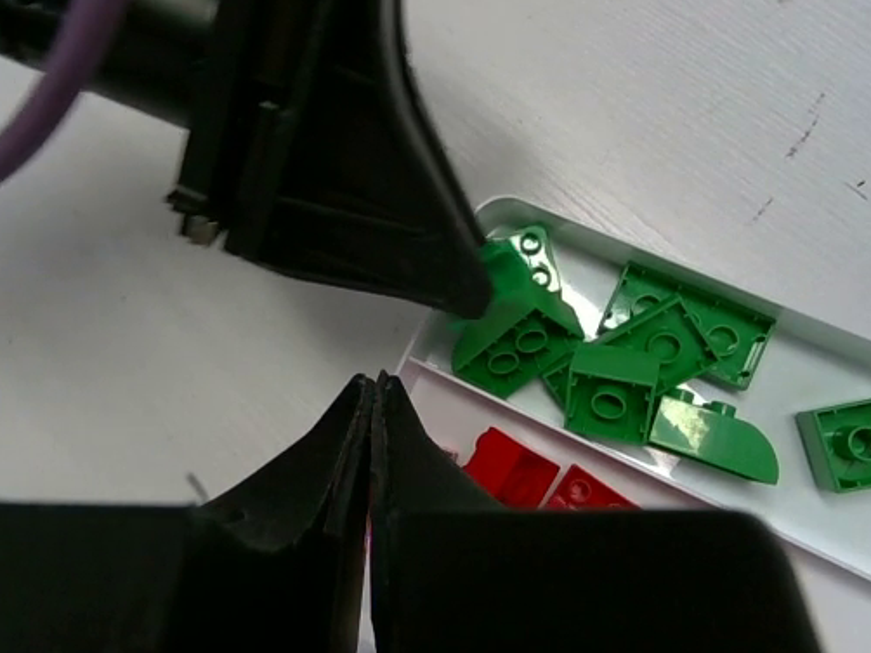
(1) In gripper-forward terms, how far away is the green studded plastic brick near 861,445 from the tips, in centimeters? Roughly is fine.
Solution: ~4 cm
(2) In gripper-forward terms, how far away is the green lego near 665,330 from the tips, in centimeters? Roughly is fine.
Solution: ~9 cm
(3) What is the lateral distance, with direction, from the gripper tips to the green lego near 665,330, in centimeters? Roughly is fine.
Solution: Right by 11 cm
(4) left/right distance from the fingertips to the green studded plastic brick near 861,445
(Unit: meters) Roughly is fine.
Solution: Right by 0.18 m
